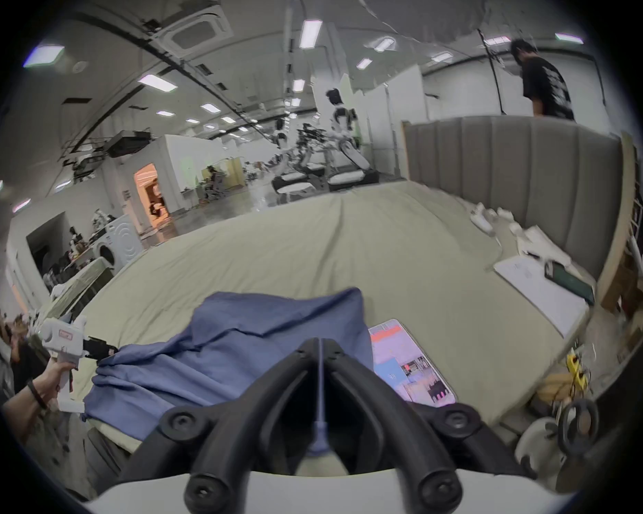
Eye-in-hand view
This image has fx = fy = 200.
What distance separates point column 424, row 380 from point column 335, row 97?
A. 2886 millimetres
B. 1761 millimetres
A.
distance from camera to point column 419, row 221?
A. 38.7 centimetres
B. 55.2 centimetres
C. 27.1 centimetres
B.
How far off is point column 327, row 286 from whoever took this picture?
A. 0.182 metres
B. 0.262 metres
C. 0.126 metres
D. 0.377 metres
D.
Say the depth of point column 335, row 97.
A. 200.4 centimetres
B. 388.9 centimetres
A.
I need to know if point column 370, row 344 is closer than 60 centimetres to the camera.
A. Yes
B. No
A.
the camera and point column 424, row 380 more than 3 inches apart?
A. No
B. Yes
B.
